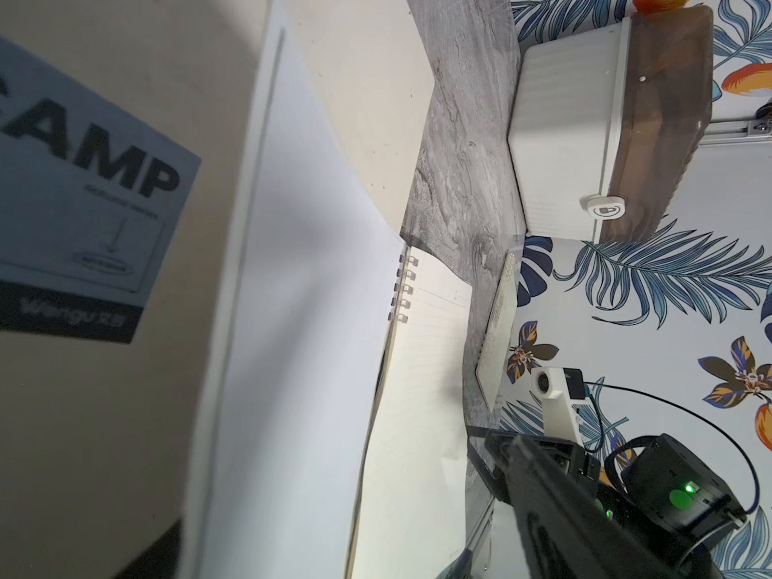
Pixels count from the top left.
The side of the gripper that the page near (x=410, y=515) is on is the right.
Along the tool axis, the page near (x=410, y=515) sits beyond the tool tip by 104 millimeters.
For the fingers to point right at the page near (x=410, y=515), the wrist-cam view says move down.
